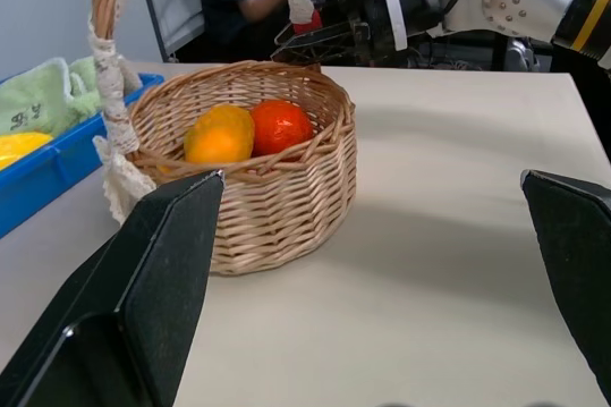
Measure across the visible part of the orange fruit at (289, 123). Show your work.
Actual span ~ 5.0 cm
Endpoints: (255, 129), (309, 121)
Apparent span = sqrt((309 - 255)**2 + (129 - 121)**2) = 55 px
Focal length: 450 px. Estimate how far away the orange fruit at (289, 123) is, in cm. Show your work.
Depth = focal length * actual span / apparent span = 450 * 5.0 / 55 = 40.9 cm
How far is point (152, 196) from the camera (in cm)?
8.0
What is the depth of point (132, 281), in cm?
6.1
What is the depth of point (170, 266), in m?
0.072
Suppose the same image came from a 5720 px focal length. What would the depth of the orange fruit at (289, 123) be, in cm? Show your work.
Depth = focal length * actual span / apparent span = 5720 * 5.0 / 55 = 520.0 cm
